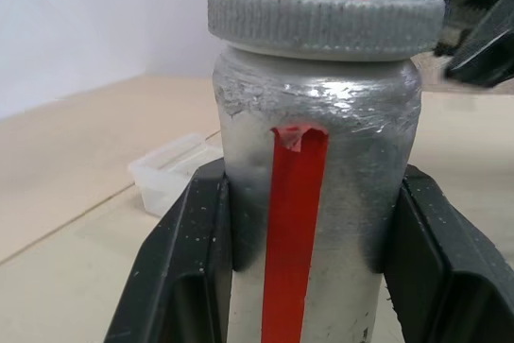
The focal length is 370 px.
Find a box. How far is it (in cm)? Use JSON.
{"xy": [169, 173], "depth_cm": 28.4}
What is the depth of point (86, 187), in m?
0.359
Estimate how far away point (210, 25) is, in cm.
7.0
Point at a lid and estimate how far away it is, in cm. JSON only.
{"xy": [326, 17], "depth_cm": 5.9}
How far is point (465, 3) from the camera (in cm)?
14.2
